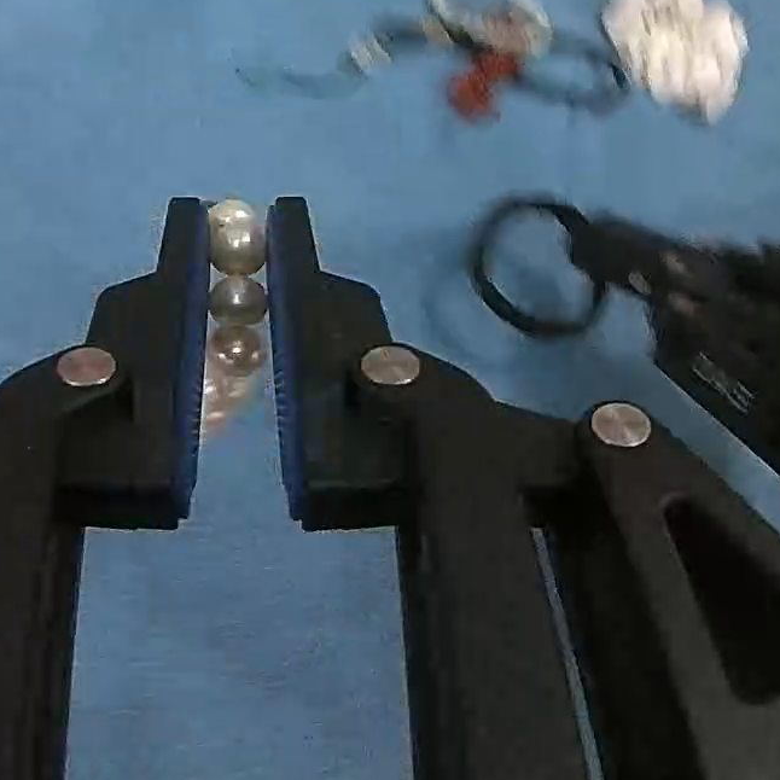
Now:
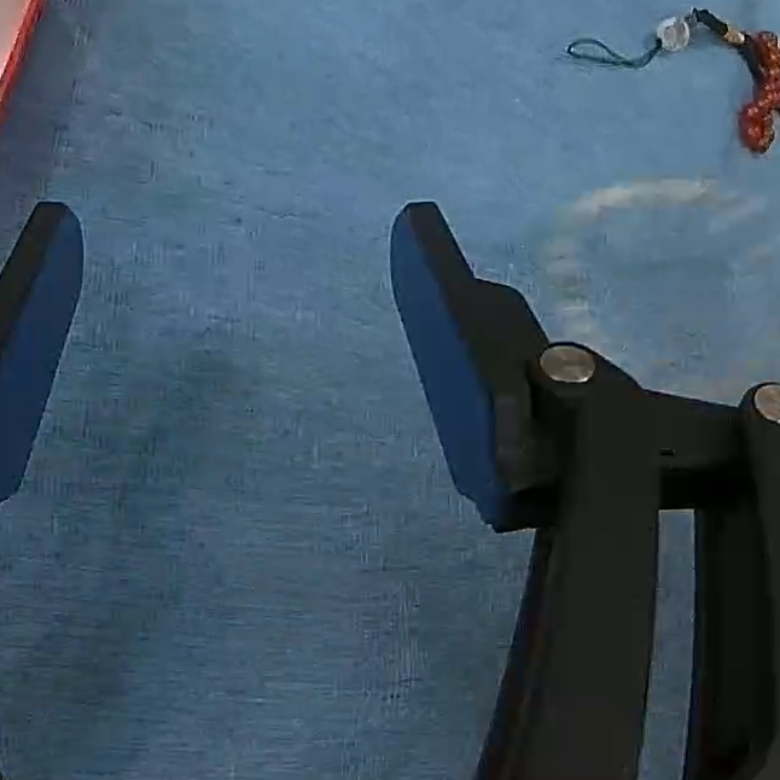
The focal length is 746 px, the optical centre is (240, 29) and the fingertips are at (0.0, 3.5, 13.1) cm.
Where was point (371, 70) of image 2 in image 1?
[70, 146]
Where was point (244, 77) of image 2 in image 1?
out of view
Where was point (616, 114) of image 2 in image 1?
[319, 128]
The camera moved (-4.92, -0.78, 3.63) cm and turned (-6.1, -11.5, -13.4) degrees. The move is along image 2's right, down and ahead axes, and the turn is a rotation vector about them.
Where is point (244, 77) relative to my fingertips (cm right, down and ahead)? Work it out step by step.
Match in image 1: out of view, so can't triangulate
Depth by eye ~ 19.0 cm
Right of the camera = (x - centre x) * depth / focal length = (244 - 240) * 19.0 / 746 = 0.1 cm
Down from the camera = (y - centre y) * depth / focal length = (77 - 29) * 19.0 / 746 = 1.2 cm
Offset = (right, down, depth) - fingertips = (0.1, 1.2, 19.0) - (0.0, 3.5, 13.1) = (0.1, -2.3, 5.9) cm
Is that point where the fingertips would close? no
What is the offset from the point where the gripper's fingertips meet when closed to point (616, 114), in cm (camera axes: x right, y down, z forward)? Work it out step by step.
Match in image 1: (319, 128)
Lens distortion: too large to triangulate
Depth by eye ~ 22.2 cm
Right of the camera ~ 12.4 cm
Down from the camera ~ 2.8 cm
Offset = (right, down, depth) - fingertips = (12.4, 2.8, 22.2) - (0.0, 3.5, 13.1) = (12.4, -0.7, 9.1) cm
Is that point where the fingertips would close? no
